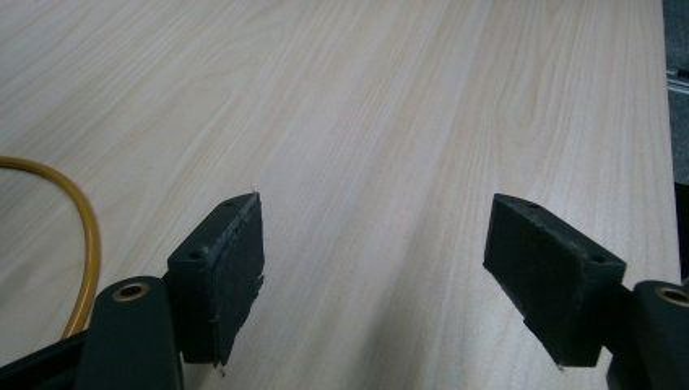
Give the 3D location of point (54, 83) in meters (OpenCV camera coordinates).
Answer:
(-0.179, -0.069, 0.215)

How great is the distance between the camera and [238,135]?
19.0 cm

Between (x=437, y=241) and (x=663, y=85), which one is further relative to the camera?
(x=663, y=85)

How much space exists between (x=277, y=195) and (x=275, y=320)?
0.058 meters

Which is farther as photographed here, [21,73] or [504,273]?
[21,73]

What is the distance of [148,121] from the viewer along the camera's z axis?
0.197 meters

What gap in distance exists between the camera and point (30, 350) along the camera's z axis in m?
0.137

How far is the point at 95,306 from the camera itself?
0.205 ft

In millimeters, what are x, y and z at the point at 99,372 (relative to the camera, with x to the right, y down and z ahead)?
(-33, 24, 48)

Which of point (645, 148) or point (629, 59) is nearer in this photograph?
point (645, 148)

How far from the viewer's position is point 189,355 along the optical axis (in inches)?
2.79

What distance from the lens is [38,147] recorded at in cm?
19.0

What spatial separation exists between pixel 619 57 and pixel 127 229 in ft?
0.953

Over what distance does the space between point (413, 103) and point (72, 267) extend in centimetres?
18.4

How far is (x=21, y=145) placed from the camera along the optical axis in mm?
191

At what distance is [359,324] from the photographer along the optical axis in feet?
0.454

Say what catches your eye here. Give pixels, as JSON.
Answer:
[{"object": "ring", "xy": [86, 220]}]

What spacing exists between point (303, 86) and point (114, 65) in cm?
12.4
